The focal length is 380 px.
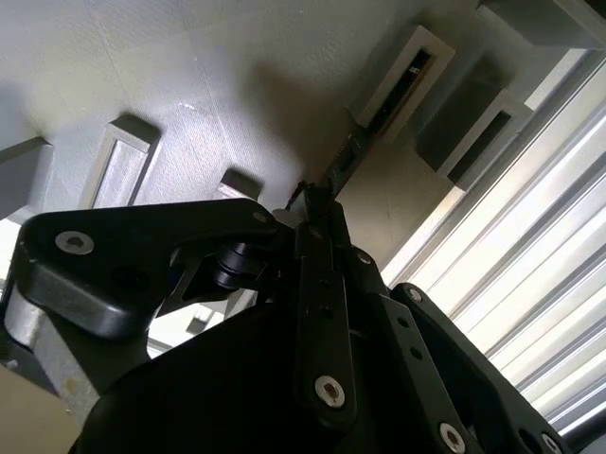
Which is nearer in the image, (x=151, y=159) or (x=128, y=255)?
(x=128, y=255)

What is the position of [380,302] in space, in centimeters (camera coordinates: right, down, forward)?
(2.0, 1.9, 9.5)

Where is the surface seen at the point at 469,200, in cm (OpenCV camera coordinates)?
(7.8, -1.2, 17.4)

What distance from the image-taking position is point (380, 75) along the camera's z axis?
5.56 inches

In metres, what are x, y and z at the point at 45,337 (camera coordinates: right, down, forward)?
(-0.046, 0.020, 0.067)

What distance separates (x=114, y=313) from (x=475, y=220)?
0.539 feet

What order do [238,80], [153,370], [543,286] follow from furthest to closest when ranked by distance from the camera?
[543,286] → [238,80] → [153,370]

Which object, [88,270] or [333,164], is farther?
[333,164]

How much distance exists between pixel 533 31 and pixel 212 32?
0.367ft

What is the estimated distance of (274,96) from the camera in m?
0.145

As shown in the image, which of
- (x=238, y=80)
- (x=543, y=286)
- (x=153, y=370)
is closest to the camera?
(x=153, y=370)

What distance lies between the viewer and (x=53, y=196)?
0.537ft

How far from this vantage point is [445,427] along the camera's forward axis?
64mm

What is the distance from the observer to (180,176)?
0.523ft

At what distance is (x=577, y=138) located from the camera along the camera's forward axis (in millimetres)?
160

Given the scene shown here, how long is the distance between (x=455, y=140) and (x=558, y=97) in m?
0.055

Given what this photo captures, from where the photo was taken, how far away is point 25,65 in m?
0.139

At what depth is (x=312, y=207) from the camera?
5.39 inches

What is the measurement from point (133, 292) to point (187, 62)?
10.2 cm

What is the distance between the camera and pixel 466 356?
94 mm

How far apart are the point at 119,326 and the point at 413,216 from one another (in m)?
0.133

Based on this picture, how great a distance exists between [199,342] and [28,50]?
0.136m

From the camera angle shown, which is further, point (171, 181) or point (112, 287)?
point (171, 181)
